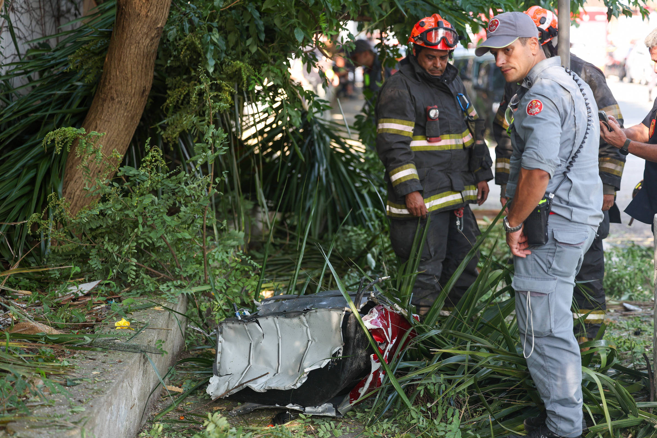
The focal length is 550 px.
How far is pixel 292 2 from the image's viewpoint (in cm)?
290

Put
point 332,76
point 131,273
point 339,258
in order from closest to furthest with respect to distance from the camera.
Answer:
point 131,273, point 339,258, point 332,76

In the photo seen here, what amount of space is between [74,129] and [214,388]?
138 centimetres

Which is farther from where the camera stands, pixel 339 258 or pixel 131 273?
pixel 339 258

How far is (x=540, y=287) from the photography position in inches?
86.3

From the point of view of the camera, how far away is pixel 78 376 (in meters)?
2.05

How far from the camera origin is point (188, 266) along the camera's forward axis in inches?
121

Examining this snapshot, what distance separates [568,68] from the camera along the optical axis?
255 centimetres

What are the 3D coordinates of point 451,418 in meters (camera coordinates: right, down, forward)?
(0.53, 0.86, 2.37)

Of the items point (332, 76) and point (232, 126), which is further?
point (332, 76)

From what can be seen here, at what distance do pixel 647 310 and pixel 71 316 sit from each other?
3880 mm

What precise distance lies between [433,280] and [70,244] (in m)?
2.05

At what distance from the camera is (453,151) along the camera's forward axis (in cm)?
339

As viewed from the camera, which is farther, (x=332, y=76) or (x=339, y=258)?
(x=332, y=76)

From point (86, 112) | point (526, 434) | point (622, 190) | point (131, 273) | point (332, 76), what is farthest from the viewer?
point (622, 190)

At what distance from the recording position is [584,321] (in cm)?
318

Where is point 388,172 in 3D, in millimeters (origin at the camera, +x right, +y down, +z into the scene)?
(358, -280, 3309)

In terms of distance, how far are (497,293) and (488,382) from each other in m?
0.46

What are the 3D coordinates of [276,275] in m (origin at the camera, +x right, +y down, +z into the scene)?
(-0.39, 0.43, 4.18)

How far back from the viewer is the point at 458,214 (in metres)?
3.49

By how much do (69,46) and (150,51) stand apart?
1068 mm

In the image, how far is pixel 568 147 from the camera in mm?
2191

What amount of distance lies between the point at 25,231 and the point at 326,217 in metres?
2.52
